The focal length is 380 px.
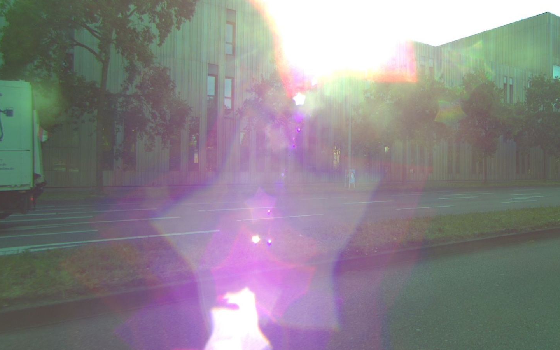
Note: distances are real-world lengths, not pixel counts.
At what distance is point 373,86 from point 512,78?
103 ft

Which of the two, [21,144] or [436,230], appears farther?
[21,144]

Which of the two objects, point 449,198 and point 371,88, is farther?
point 371,88

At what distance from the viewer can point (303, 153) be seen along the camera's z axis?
31452 millimetres

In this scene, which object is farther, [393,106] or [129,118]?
[393,106]

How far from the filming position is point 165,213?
11.0 meters

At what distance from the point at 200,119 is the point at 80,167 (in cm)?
807

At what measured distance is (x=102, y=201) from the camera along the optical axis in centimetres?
1583

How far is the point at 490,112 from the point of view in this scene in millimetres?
30265

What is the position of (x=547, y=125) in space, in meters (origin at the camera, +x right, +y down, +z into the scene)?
(25.45, -4.53, 35.73)

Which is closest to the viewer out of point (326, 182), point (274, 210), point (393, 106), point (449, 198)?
point (274, 210)

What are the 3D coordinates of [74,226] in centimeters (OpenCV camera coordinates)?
(-448, 107, 848)

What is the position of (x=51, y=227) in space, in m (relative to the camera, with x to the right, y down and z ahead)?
(-4.90, 1.08, 8.38)

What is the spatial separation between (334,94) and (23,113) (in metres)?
27.6

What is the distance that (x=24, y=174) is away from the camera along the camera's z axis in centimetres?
779

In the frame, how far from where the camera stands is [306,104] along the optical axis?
21.3m

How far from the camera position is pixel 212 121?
27440mm

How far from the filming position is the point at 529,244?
6882 millimetres

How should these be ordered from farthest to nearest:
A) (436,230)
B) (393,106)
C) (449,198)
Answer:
1. (393,106)
2. (449,198)
3. (436,230)

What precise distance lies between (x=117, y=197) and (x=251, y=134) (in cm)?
1372

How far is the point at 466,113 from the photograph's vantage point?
3111 cm

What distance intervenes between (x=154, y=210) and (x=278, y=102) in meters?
12.7

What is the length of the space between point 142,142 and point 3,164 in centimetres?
1793
